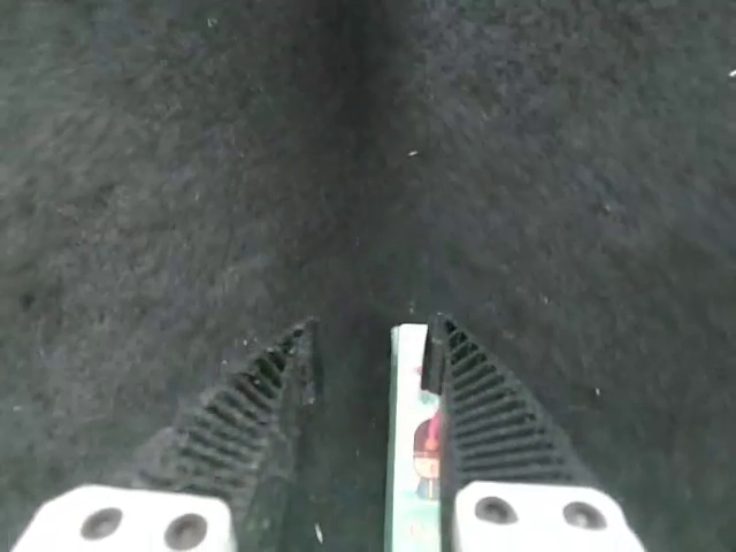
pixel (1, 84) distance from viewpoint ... 141 mm
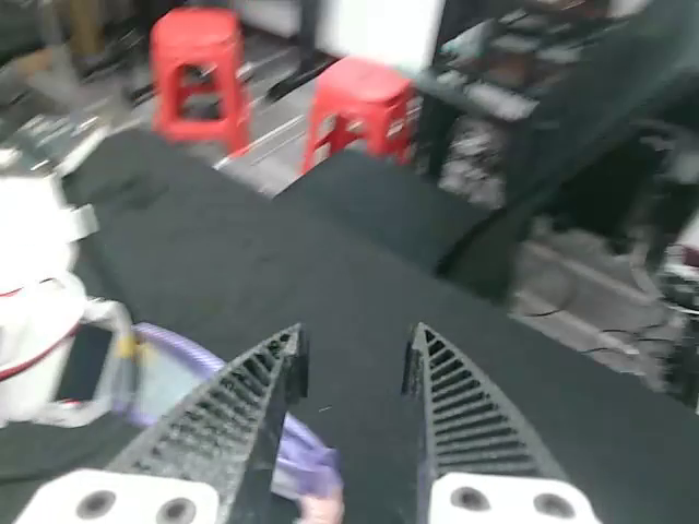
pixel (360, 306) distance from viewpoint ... 481 mm
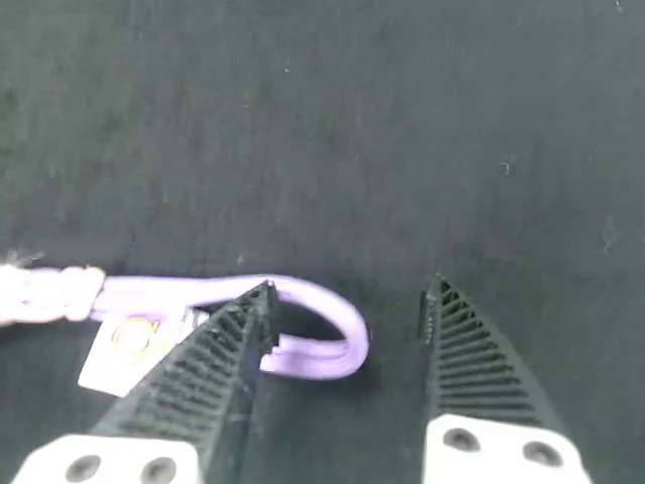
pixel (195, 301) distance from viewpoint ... 147 mm
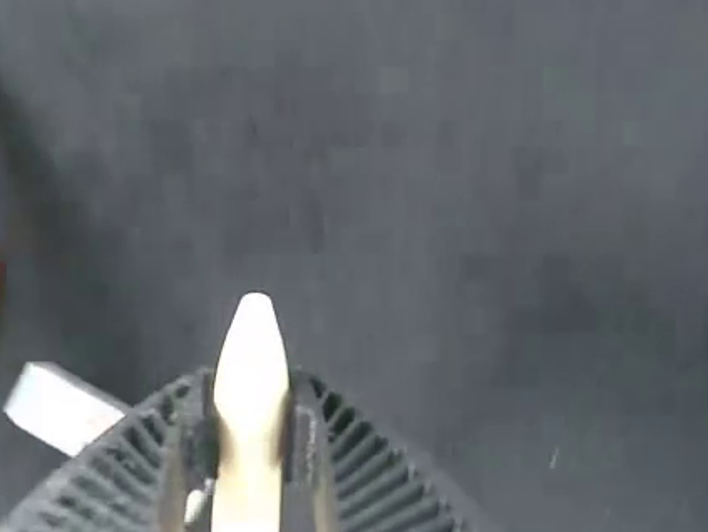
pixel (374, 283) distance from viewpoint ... 219 mm
